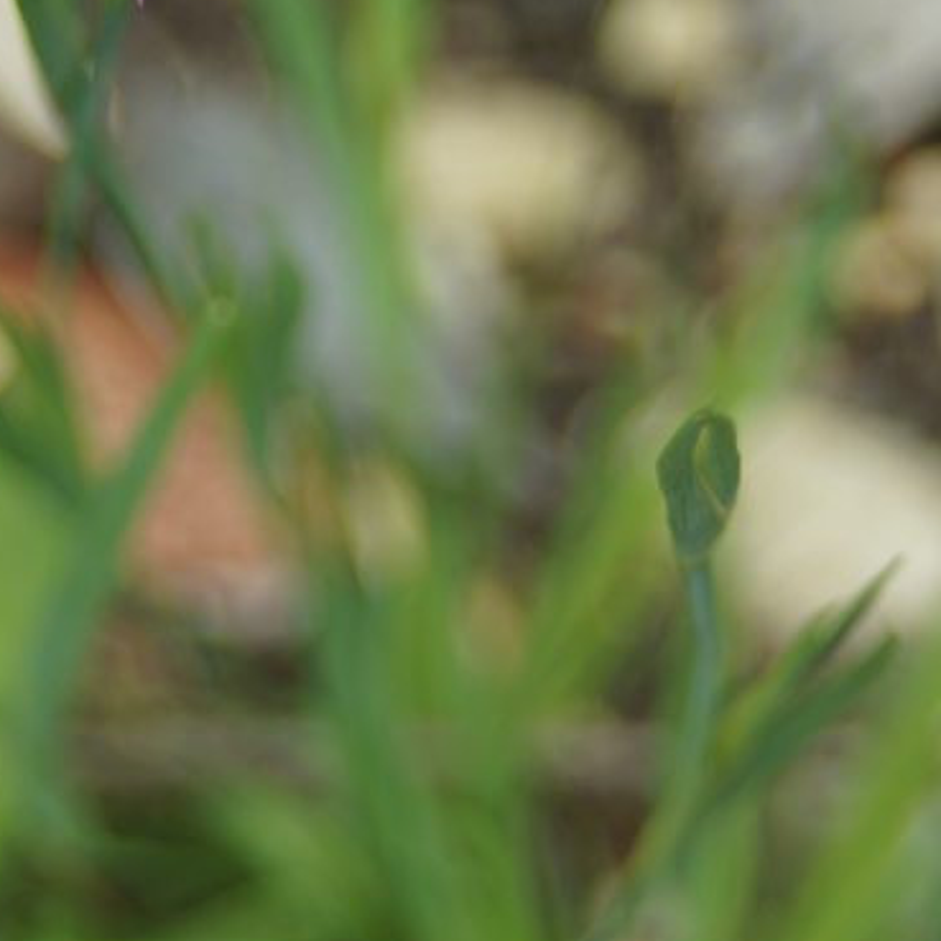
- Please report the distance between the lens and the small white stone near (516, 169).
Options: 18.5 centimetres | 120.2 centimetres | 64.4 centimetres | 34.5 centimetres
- 18.5 centimetres
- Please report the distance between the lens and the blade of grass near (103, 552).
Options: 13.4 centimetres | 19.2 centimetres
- 13.4 centimetres
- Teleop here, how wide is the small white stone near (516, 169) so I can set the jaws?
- 0.9 centimetres
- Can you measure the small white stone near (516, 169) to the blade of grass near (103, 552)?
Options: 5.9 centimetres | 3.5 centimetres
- 5.9 centimetres
